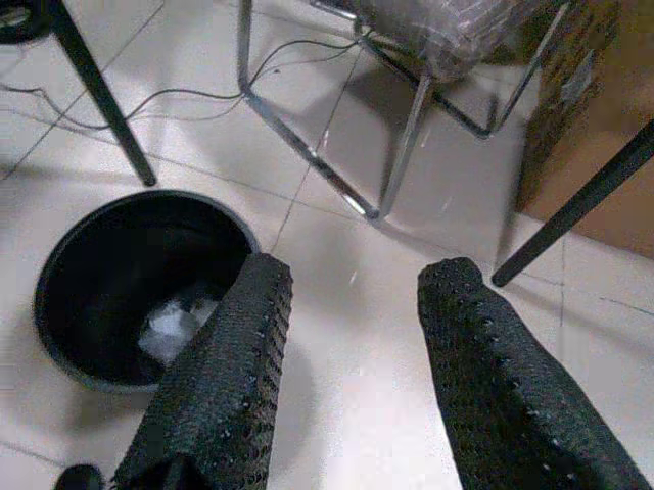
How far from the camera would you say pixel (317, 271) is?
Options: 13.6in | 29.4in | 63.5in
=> 29.4in
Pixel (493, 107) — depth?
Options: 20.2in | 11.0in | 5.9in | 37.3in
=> 37.3in
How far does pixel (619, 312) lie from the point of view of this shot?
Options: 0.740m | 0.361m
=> 0.740m
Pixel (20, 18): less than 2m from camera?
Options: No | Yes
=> Yes
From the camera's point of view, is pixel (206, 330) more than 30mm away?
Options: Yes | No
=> Yes
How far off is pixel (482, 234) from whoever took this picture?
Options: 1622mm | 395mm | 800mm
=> 800mm
